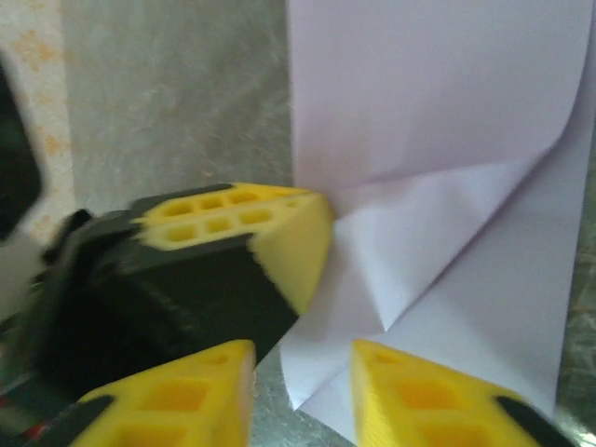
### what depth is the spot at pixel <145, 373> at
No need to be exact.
About 72 mm from the camera.

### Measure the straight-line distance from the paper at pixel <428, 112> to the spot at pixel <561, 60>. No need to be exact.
It comes to 33 mm.

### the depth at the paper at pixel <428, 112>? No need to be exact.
It's about 106 mm away.

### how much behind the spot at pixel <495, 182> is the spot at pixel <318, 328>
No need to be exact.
My estimate is 51 mm.

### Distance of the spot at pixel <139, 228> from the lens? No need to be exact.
Around 119 mm.

